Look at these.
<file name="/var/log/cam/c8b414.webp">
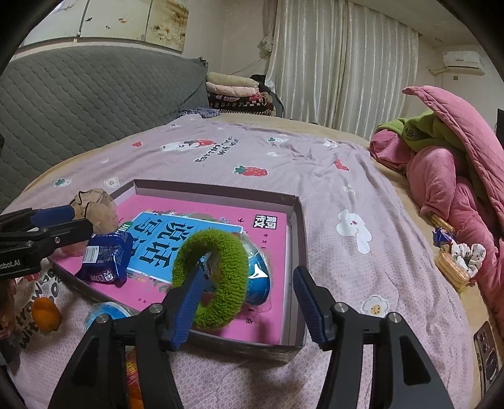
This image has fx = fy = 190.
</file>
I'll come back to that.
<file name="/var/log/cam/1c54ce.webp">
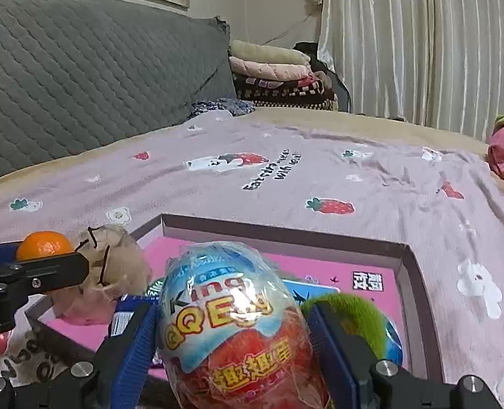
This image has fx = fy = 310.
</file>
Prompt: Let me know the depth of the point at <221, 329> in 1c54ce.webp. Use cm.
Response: 8

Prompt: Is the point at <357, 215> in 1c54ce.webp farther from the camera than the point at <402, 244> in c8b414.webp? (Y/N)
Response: Y

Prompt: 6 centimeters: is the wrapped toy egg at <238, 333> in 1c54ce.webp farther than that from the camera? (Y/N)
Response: Y

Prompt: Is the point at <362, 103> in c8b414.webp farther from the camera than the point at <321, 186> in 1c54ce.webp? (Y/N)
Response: Y

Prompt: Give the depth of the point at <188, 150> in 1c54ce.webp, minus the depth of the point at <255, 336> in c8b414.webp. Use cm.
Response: 59

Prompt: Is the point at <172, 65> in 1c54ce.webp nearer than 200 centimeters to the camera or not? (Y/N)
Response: Y

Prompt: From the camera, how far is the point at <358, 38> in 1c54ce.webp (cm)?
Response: 229

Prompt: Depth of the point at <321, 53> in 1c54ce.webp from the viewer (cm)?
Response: 240

